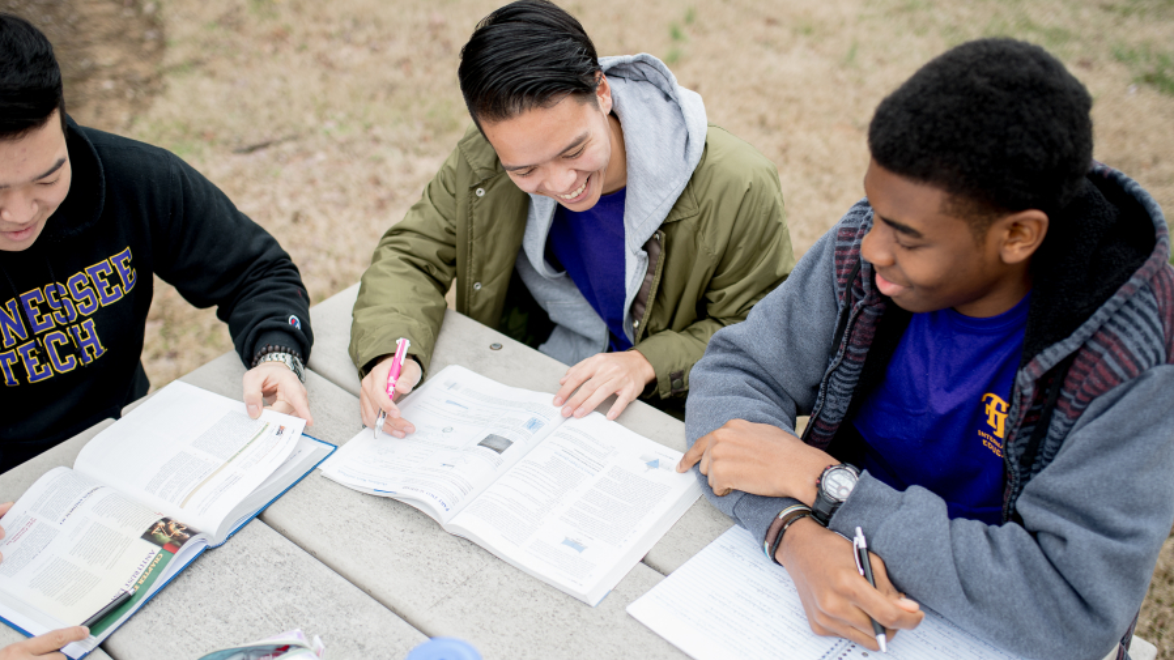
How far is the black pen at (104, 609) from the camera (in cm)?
132.3
